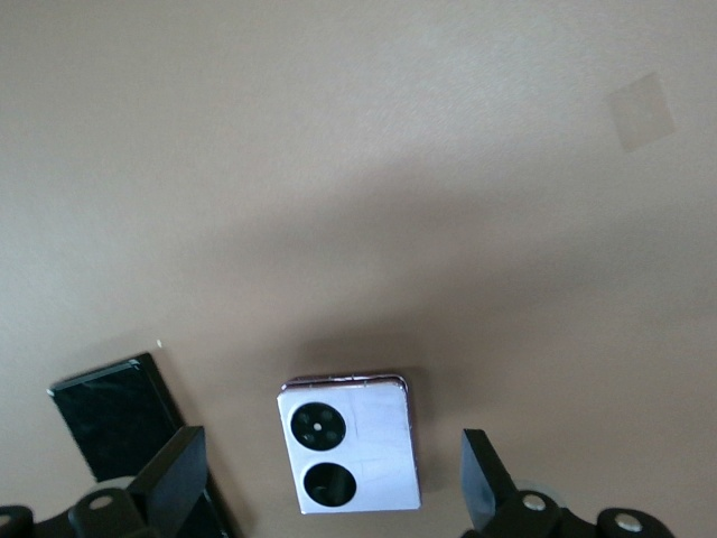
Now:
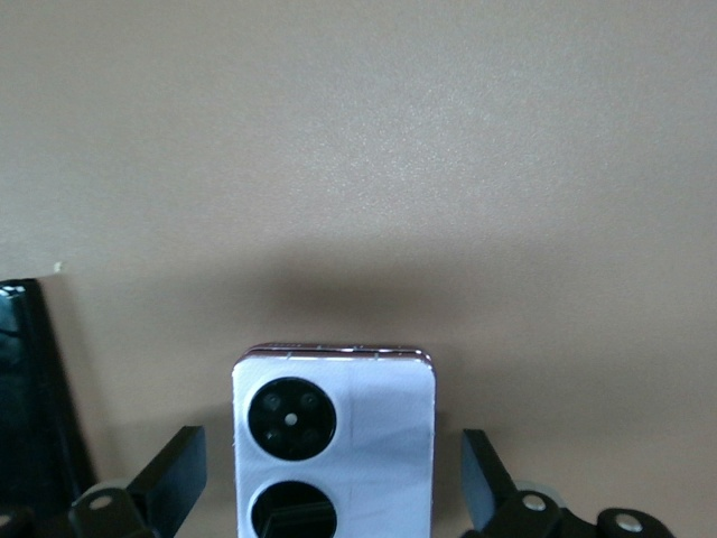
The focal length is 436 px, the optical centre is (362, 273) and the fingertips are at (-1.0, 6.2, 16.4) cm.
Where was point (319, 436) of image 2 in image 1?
[336, 435]
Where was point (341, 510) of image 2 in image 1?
[357, 477]
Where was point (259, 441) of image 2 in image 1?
[300, 440]
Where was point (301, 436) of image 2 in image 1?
[325, 436]
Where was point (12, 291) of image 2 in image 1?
[137, 364]
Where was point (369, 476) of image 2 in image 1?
[371, 456]
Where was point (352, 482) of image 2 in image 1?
[362, 460]
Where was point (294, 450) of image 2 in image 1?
[322, 444]
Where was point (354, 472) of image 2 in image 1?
[362, 454]
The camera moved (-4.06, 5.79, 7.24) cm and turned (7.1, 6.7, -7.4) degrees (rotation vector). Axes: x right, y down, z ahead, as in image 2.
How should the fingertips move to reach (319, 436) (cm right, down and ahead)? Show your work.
Same point in image 1: (336, 435)
Lens distortion: small
With the camera's turn undone = (336, 435) rotated by (-7.1, -6.7, 7.4) degrees = (255, 495)
Parallax in x = 255 - 319 = -64 px
Pixels from centre = 255 - 362 = -107 px
Depth = (focal length * move right - pixels from centre * move ahead) / parallax = (436 * (-4.06) - (-107) * 7.24) / (-64) = (-1770.16 - (-774.68)) / (-64) = -995.48 / (-64) = 15.6 cm
Right of the camera = (x - centre x) * depth / focal length = (319 - 362) * 15.6 / 436 = -1.5 cm
Down from the camera = (y - centre y) * depth / focal length = (436 - 273) * 15.6 / 436 = 5.8 cm
From the fingertips = (right, down, depth) - fingertips = (-1.5, 5.8, 15.6) - (-1.0, 6.2, 16.4) = (-0.5, -0.4, -0.8) cm
Would closing now pinch that exact spot? yes
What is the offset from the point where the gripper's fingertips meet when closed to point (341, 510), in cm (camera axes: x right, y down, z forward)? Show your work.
Same point in image 1: (357, 477)
Lens distortion: small
With the camera's turn undone = (357, 477) rotated by (-7.1, -6.7, 7.4) degrees = (271, 544)
Parallax in x = 271 - 341 = -70 px
Pixels from centre = 271 - 362 = -91 px
Depth = (focal length * move right - pixels from centre * move ahead) / parallax = (436 * (-4.06) - (-91) * 7.24) / (-70) = (-1770.16 - (-658.84)) / (-70) = -1111.32 / (-70) = 15.9 cm
Right of the camera = (x - centre x) * depth / focal length = (341 - 362) * 15.9 / 436 = -0.8 cm
Down from the camera = (y - centre y) * depth / focal length = (510 - 273) * 15.9 / 436 = 8.6 cm
From the fingertips = (right, down, depth) - fingertips = (-0.8, 8.6, 15.9) - (-1.0, 6.2, 16.4) = (0.2, 2.4, -0.5) cm
Would closing now pinch that exact spot? no
